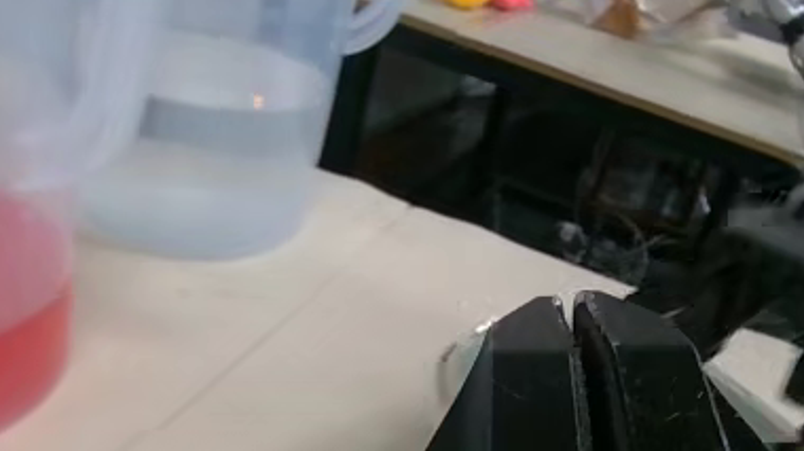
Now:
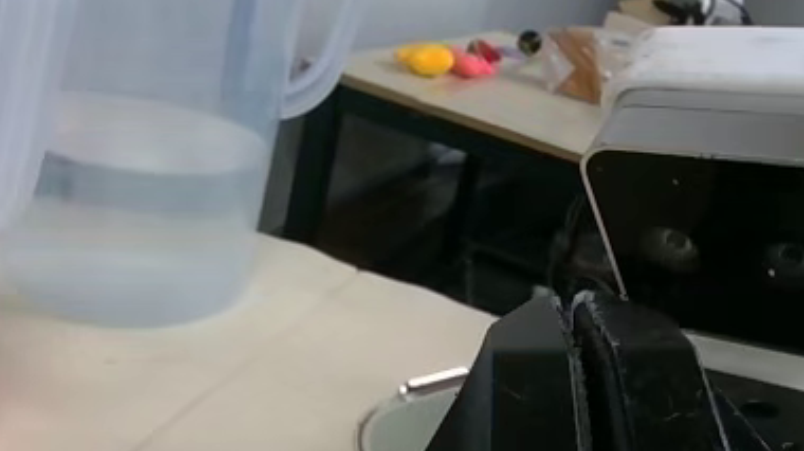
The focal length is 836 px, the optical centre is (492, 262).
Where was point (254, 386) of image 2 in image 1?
[320, 320]
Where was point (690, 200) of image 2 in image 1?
moved
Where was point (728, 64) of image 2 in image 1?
moved
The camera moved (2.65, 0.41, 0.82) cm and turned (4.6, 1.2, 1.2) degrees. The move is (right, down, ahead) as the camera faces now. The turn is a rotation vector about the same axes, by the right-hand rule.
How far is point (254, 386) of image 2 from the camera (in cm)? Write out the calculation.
In image 1: (320, 320)
Lens distortion: small
Without the rotation = (320, 320) rotated by (-4.6, -1.2, -1.2) degrees = (302, 392)
Shift in x = 302 − 254 = 48 px
Pixels from centre = 302 − 492 = -190 px
Depth = (focal length × move right − pixels from centre × move ahead) ÷ shift = (836 × 2.65 − (-190) × 0.82) ÷ 48 = (2215.4 − (-155.8)) ÷ 48 = 2371.2 ÷ 48 = 49.4 cm
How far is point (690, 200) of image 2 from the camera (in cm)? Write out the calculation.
In image 1: it moved, so can't triangulate
Depth by eye ≈ 12.0 cm
